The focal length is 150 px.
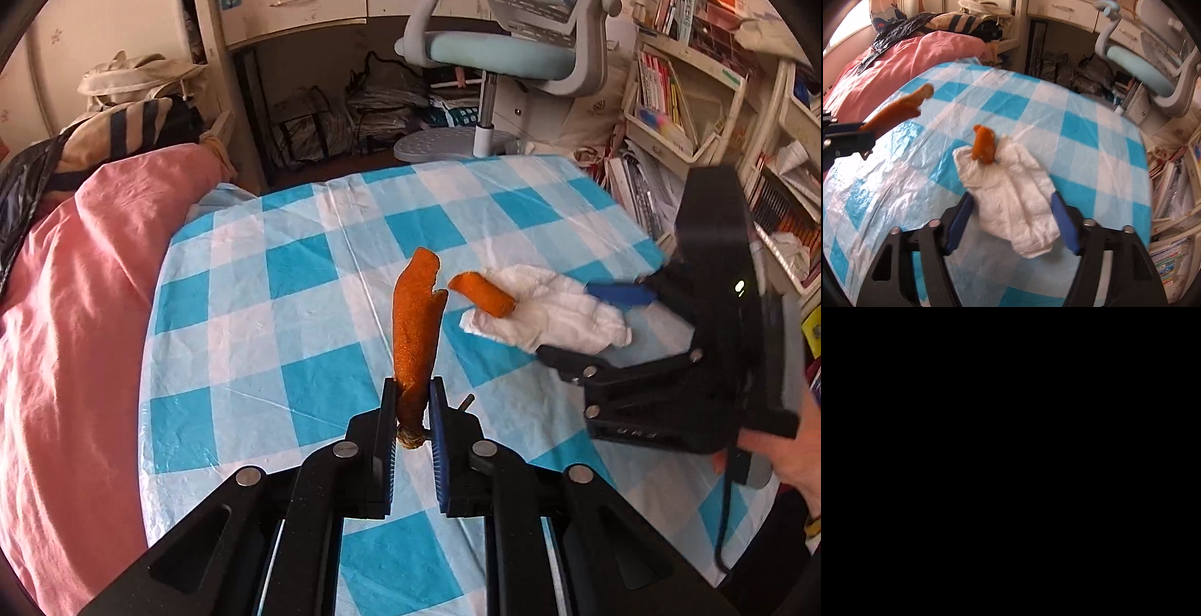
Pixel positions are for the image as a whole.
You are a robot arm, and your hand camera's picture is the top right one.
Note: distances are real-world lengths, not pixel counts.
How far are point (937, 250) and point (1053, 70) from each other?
1236 millimetres

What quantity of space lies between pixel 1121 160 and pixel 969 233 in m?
0.197

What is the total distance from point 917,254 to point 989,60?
0.609 metres

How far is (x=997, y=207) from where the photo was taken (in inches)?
4.38

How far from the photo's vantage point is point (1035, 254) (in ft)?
0.301

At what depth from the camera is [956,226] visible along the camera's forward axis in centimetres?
7.7

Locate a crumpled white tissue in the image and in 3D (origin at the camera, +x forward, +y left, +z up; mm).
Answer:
[1014,196], at (113, -2, -30)

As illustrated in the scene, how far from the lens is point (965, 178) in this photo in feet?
0.416

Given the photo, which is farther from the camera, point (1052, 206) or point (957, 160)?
point (957, 160)

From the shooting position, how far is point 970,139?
159mm

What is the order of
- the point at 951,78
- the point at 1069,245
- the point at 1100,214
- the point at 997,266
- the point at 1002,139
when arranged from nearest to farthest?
1. the point at 1069,245
2. the point at 997,266
3. the point at 1100,214
4. the point at 1002,139
5. the point at 951,78

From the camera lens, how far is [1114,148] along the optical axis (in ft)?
0.547

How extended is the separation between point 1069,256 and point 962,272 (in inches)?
3.52

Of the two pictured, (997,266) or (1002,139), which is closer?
(997,266)

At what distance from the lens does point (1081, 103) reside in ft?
0.711

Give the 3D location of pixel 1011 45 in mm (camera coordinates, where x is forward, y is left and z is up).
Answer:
(632, 3, 631)

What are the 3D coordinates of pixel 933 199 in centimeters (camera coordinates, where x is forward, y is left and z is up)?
(11.7, 7.3, -3.8)

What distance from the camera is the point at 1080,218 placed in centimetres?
7.8
